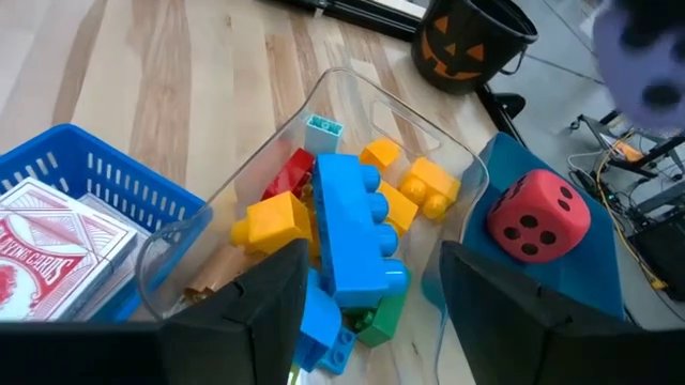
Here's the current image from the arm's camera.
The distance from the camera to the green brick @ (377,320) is 26 centimetres.
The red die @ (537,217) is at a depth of 37 centimetres.
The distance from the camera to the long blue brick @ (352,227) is 26 centimetres.
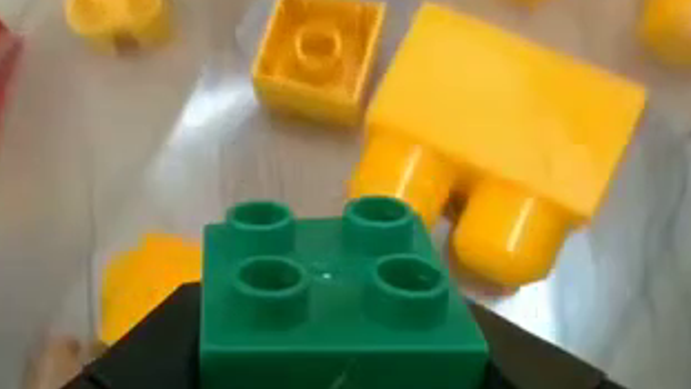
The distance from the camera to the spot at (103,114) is 23 centimetres.
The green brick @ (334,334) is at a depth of 8 centimetres.
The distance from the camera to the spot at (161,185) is 23 centimetres.
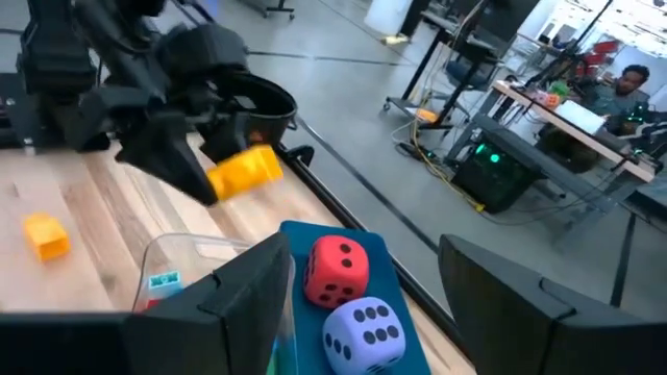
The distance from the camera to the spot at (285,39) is 459 centimetres.
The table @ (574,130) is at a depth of 240 centimetres.
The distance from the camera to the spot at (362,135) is 325 centimetres.
